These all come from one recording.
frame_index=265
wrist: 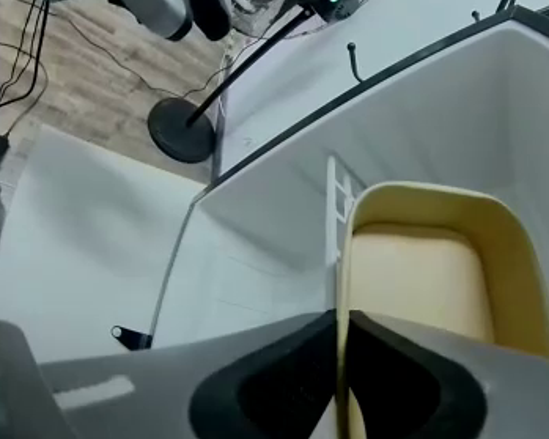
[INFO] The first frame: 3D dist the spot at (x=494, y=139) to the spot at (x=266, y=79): 134.0cm
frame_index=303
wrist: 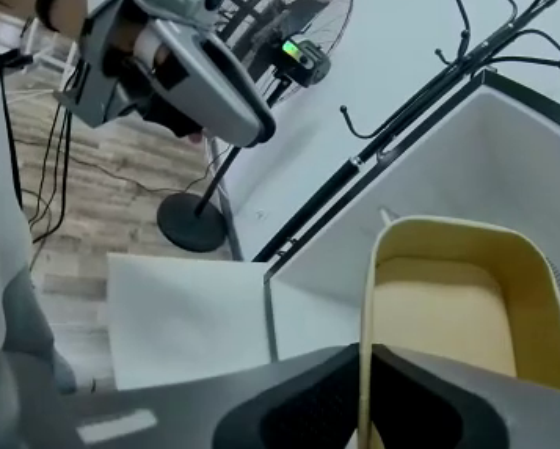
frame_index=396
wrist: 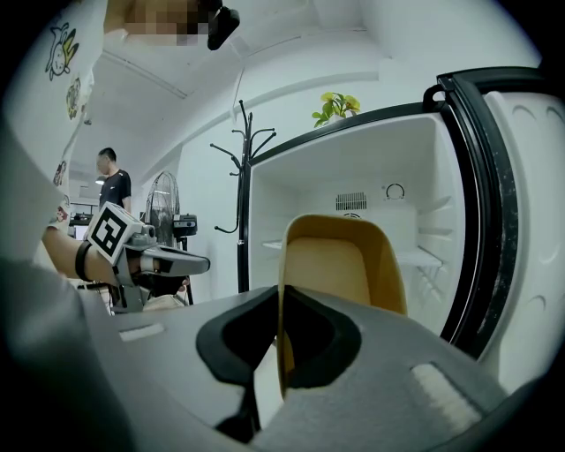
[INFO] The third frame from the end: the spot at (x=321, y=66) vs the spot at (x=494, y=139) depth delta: 77.0cm
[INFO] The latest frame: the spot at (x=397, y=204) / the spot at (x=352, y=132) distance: 22.8cm
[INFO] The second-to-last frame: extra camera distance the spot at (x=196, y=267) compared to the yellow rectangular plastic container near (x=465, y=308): 29.9cm
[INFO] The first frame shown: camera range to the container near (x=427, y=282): 12.5cm
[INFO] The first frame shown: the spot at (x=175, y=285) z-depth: 29.8cm
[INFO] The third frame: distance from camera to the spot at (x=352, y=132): 16.5cm
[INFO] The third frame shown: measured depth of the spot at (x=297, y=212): 44.6cm
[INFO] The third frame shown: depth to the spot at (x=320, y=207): 41.2cm
